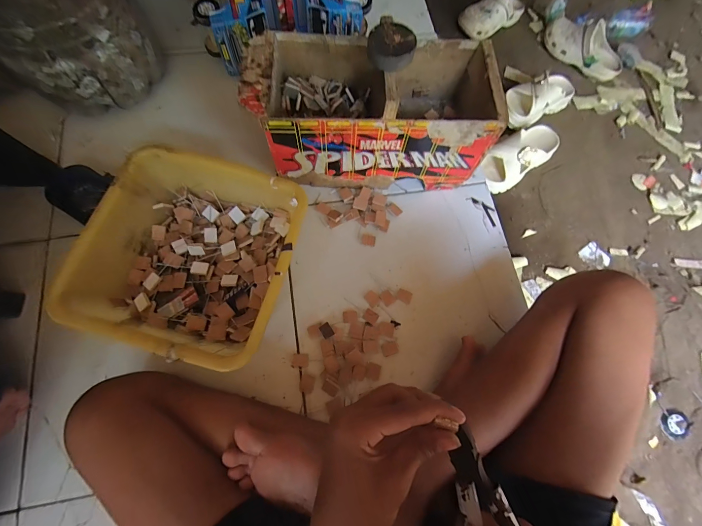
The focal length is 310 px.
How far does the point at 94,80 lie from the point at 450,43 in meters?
0.578

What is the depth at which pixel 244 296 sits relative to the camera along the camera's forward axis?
0.476m

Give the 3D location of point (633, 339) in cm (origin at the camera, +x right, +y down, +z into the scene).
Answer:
(34.4, 9.4, 37.6)

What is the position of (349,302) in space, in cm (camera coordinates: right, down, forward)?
(-0.2, 6.7, 52.0)

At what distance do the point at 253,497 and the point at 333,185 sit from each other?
47.1 centimetres

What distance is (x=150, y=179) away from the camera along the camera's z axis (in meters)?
0.464

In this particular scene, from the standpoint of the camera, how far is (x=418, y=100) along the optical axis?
22.55 inches

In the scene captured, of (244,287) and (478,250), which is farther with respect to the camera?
(478,250)

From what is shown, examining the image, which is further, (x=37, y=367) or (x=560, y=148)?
(x=560, y=148)

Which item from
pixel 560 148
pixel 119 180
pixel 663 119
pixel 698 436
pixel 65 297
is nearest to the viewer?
pixel 65 297

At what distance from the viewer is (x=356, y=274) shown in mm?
536

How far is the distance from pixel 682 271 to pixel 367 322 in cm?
78.3

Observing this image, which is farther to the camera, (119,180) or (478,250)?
(478,250)

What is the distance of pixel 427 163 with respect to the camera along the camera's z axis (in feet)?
1.671

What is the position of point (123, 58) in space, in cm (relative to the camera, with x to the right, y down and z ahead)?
(-38.0, -34.1, 51.6)

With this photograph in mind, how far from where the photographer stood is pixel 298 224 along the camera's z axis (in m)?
0.433

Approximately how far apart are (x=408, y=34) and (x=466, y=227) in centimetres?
32.0

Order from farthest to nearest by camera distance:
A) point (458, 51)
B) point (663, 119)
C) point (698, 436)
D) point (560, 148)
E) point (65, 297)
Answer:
1. point (663, 119)
2. point (560, 148)
3. point (698, 436)
4. point (458, 51)
5. point (65, 297)

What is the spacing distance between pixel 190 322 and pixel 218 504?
0.224 metres

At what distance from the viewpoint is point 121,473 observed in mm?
345

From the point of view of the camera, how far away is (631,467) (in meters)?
0.560

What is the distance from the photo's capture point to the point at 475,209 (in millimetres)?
583

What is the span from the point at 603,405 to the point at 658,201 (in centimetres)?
72.6
